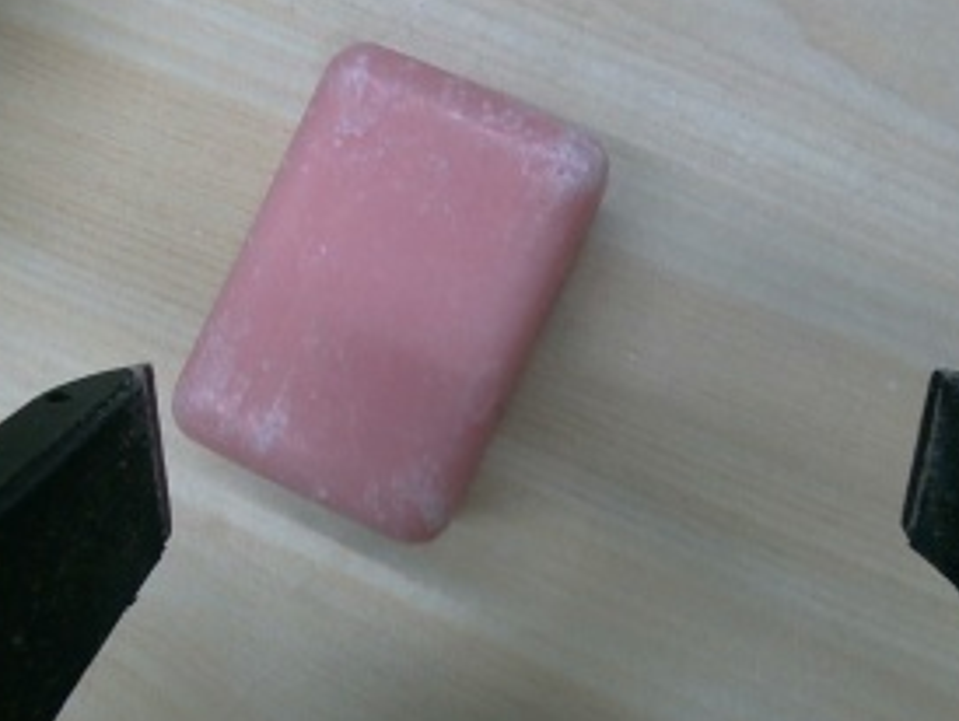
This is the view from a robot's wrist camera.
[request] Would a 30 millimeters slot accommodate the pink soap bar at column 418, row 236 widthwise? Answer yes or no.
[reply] no
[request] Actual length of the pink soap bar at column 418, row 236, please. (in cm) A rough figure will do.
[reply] It's 7 centimeters long.
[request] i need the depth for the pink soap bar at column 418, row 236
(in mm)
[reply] Its depth is about 126 millimeters.
